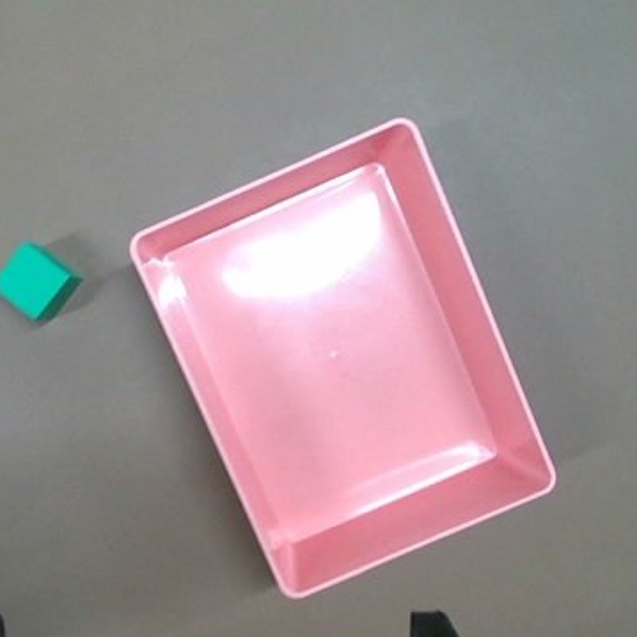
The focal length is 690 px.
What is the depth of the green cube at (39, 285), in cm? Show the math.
True size ≈ 5.5 cm
Edge pixels: (10, 262), (63, 303)
Apparent size = √((63 − 10)² + (303 − 262)²) = 67 px
Distance from the camera = focal length × true size / apparent size = 690 × 5.5 / 67 = 56.6 cm
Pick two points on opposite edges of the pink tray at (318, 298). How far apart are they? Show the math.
True size ≈ 32.3 cm
Edge pixels: (268, 177), (428, 541)
Apparent size = √((428 − 268)² + (541 − 177)²) = 398 px
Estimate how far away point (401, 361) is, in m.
0.631
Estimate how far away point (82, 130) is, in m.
0.610
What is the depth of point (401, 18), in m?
0.598
